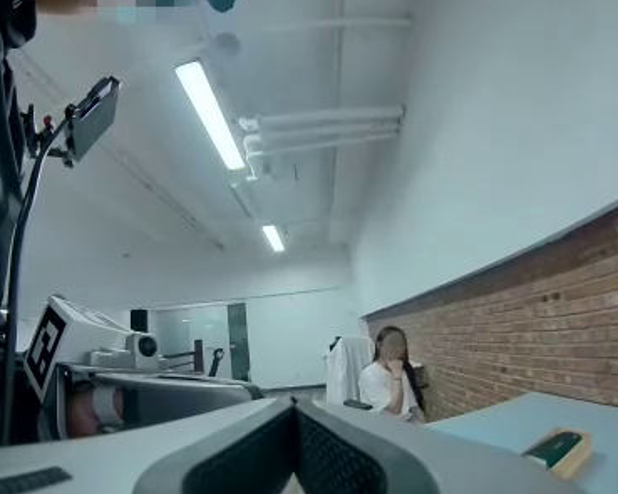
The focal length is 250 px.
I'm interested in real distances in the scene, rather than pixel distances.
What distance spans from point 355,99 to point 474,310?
2.03 metres

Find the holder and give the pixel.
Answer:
(558,447)

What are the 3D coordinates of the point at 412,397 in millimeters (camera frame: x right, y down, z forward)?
(751, 1052, 1527)

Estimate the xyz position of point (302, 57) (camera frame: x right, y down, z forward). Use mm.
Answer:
(-43, -1551, 1835)

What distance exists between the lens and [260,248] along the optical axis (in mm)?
5556

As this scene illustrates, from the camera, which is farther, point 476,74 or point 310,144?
point 310,144

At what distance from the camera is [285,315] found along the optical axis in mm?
5092

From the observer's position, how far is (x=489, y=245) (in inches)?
44.81

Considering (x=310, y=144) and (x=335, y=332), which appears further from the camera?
(x=335, y=332)

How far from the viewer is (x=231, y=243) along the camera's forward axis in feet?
17.90

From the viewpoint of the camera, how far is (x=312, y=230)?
4.94 metres

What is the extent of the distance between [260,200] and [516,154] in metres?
2.66

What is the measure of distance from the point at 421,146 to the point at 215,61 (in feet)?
5.69

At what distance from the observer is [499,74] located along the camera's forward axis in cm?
86.1

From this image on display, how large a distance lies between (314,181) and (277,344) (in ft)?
10.88

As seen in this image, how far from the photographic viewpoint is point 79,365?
0.440 ft

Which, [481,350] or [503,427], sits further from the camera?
[481,350]

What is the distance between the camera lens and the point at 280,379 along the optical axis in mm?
4641
